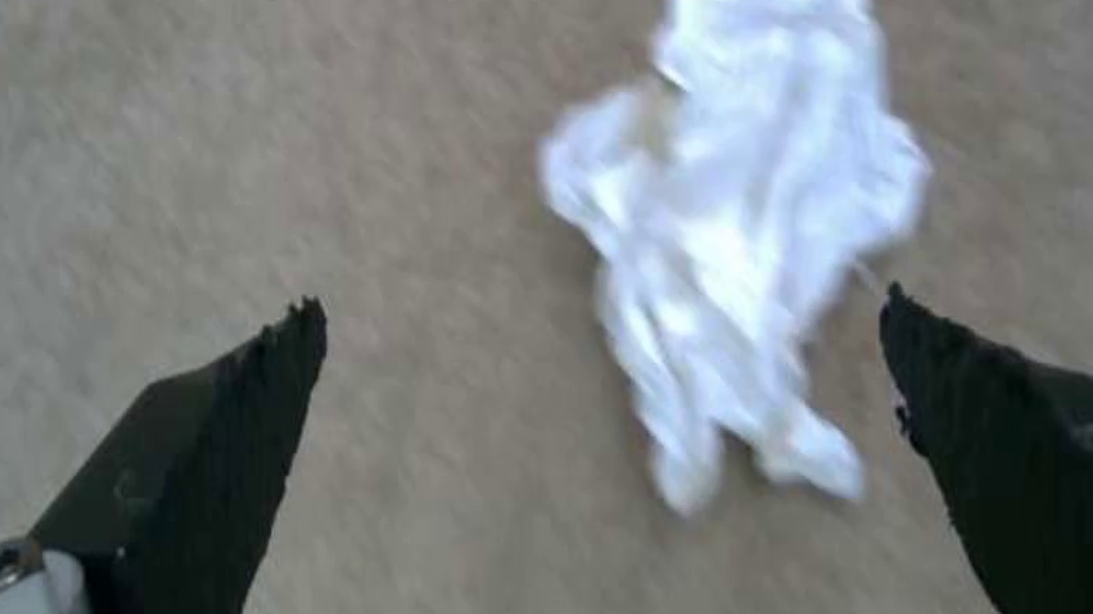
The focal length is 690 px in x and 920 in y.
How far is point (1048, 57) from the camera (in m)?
0.217
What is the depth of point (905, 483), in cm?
20.3
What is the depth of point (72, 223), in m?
0.223
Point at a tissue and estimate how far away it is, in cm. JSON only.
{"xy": [736, 230], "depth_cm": 20.2}
